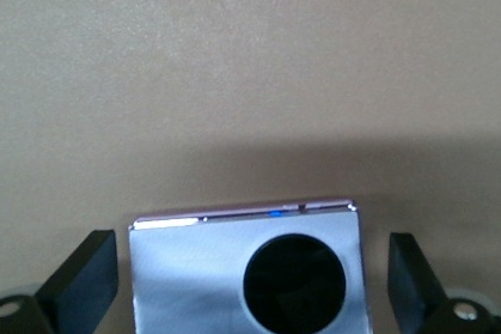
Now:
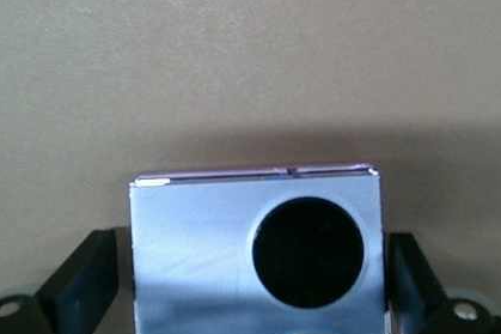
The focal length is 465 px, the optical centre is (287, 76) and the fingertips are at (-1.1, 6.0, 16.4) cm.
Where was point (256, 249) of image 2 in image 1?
[247, 283]
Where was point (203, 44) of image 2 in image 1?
[200, 61]
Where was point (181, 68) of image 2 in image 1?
[177, 84]
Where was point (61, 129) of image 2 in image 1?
[61, 142]
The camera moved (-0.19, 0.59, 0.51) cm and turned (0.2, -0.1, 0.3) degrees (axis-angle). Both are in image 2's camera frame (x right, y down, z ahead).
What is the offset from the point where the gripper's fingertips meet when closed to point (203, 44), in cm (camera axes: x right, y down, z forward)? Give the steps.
Same point in image 1: (200, 61)
Lens distortion: small
With the camera's turn undone = (200, 61) rotated by (-0.2, 0.1, -0.3) degrees = (201, 63)
Shift in y = 63 − 44 = 19 px
Pixels from centre = 63 − 76 = -13 px
Depth = (focal length × move down − pixels from centre × move ahead) / shift = (465 × 0.59 − (-13) × 0.51) / 19 = (274.35 − (-6.63)) / 19 = 280.98 / 19 = 14.8 cm
Right of the camera = (x − centre x) × depth / focal length = (203 − 287) × 14.8 / 465 = -2.7 cm
Down from the camera = (y − centre y) × depth / focal length = (44 − 76) × 14.8 / 465 = -1.0 cm
From the fingertips = (right, down, depth) − fingertips = (-2.7, -1.0, 14.8) − (-1.1, 6.0, 16.4) = (-1.6, -7.0, -1.6) cm
Between the fingers? no
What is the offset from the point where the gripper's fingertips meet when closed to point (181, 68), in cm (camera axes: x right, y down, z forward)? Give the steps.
Same point in image 1: (177, 84)
Lens distortion: small
With the camera's turn undone = (177, 84) rotated by (-0.2, 0.1, -0.3) degrees = (178, 86)
Shift in y = 86 − 68 = 18 px
Pixels from centre = 86 − 76 = 10 px
Depth = (focal length × move down − pixels from centre × move ahead) / shift = (465 × 0.59 − 10 × 0.51) / 18 = (274.35 − 5.1) / 18 = 269.25 / 18 = 15.0 cm
Right of the camera = (x − centre x) × depth / focal length = (181 − 287) × 15.0 / 465 = -3.4 cm
Down from the camera = (y − centre y) × depth / focal length = (68 − 76) × 15.0 / 465 = -0.3 cm
From the fingertips = (right, down, depth) − fingertips = (-3.4, -0.3, 15.0) − (-1.1, 6.0, 16.4) = (-2.3, -6.3, -1.4) cm
Between the fingers? no
